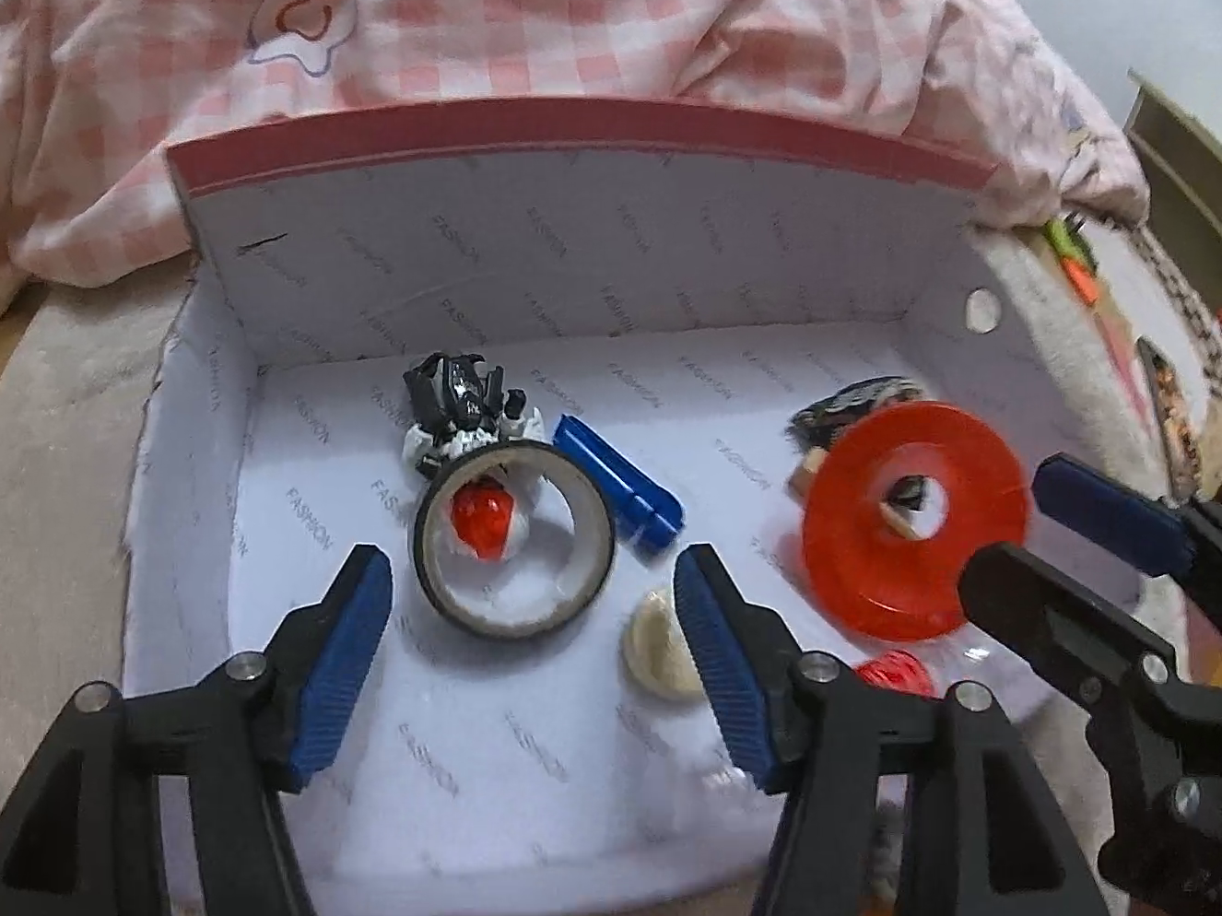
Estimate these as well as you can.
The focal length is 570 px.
need width of the tape roll at (576, 585)
No need to be exact. 5 cm
